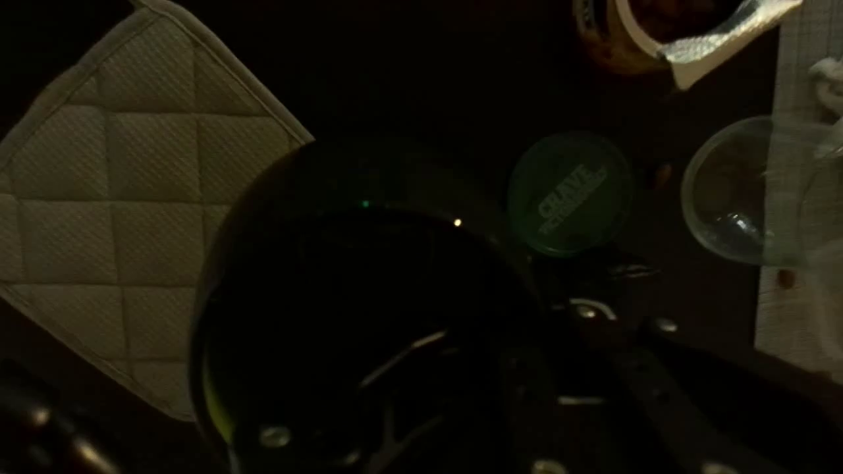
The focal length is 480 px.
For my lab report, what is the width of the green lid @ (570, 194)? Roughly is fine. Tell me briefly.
90 mm, roughly.
